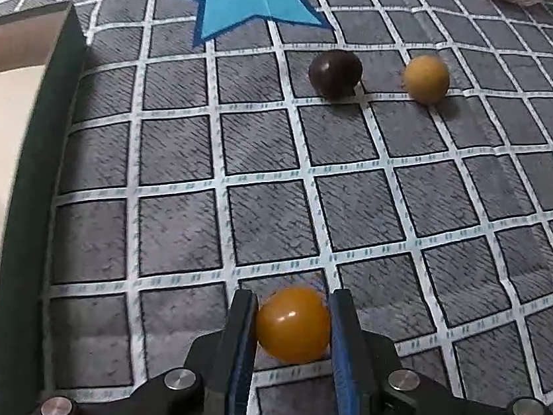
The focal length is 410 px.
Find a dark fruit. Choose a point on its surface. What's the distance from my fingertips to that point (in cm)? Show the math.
Where the fingertips would meet: at (293, 303), depth ≈ 13.1 cm
Dark fruit: at (335, 71), depth ≈ 19.8 cm
Ahead = object depth - fingertip depth = 19.8 - 13.1 = 6.7 cm
Right of the fingertips ≈ 2.1 cm
Down from the fingertips ≈ -9.8 cm
Distance = √(ahead² + right² + down²) = √(6.7² + 2.1² + (-9.8)²) = 12.1 cm
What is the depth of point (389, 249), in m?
0.168
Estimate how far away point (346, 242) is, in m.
0.169
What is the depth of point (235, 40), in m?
0.228
